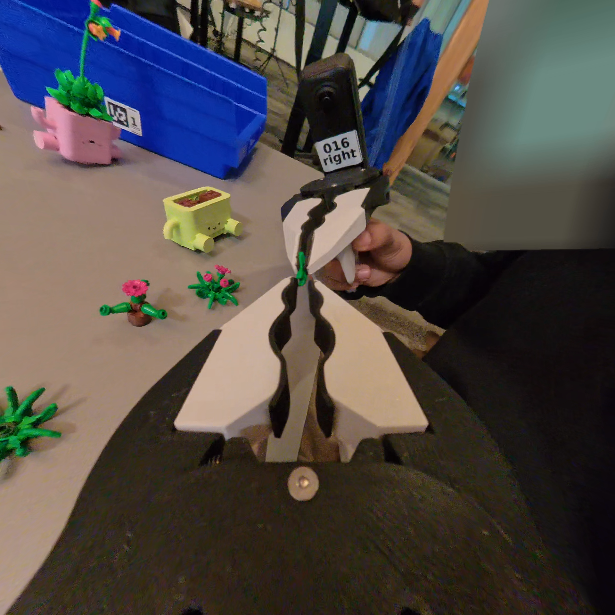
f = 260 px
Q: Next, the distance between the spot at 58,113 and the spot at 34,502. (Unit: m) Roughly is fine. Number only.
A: 0.33
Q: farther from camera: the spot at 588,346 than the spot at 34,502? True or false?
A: True
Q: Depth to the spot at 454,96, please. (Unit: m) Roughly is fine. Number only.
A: 4.26
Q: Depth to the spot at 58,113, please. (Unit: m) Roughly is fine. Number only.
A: 0.25
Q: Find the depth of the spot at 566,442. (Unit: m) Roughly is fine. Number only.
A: 0.16
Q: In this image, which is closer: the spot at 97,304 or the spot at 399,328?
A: spot at 97,304
